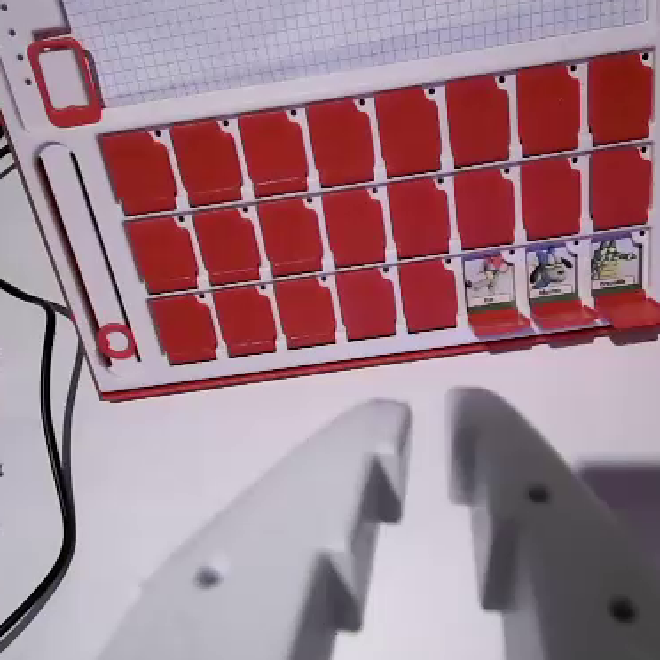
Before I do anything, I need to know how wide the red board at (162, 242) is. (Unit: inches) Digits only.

1

